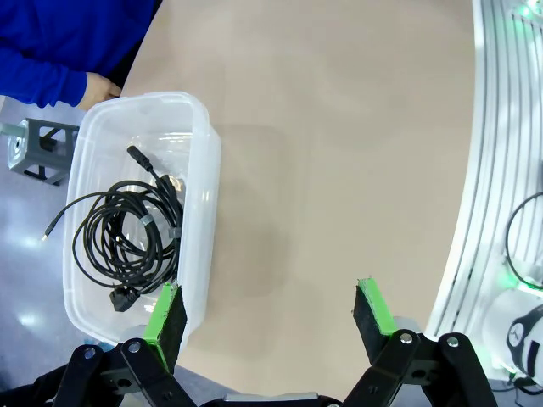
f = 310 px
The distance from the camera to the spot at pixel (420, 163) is 15.0 in.
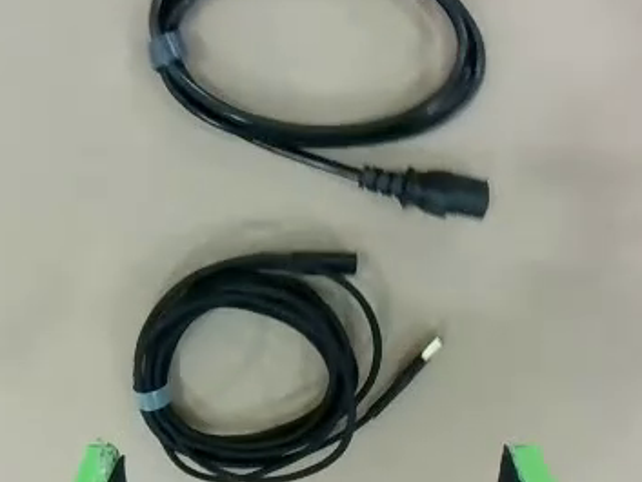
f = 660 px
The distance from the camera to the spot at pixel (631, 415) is 14.8 in.
